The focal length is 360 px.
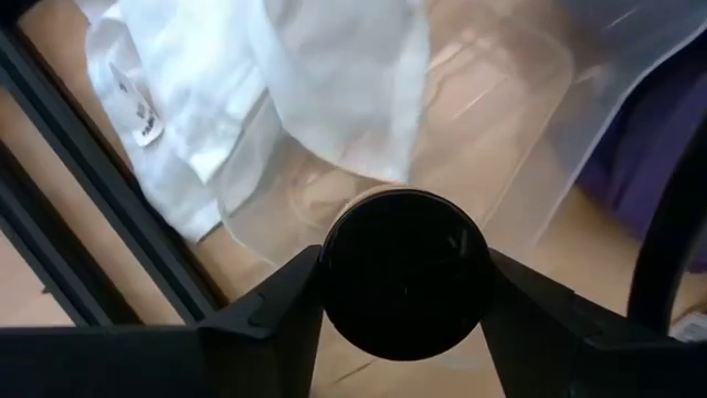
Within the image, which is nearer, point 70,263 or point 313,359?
point 313,359

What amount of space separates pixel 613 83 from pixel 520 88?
0.170ft

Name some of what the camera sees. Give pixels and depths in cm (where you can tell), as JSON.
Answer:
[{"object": "clear tub", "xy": [485, 122]}, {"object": "black-capped jar", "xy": [403, 274], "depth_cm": 8.8}]

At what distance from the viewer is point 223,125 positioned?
0.609 feet

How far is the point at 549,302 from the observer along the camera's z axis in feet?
0.228

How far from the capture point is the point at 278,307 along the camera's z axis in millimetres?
68

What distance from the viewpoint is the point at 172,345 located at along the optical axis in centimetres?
3.6

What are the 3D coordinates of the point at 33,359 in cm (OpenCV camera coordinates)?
(-3.3, 1.6, 3.6)

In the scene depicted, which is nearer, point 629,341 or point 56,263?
point 629,341

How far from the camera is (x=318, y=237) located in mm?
229

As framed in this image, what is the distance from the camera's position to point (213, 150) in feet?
0.632

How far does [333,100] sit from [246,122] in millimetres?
61

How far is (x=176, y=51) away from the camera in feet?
0.595

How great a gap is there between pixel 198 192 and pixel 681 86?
0.252 metres

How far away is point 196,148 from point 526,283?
0.581 feet

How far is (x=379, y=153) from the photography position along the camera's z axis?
153 millimetres

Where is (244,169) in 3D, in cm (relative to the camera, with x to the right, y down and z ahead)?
(-6.5, -1.9, 20.6)

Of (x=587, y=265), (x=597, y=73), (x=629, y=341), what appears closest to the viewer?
(x=629, y=341)
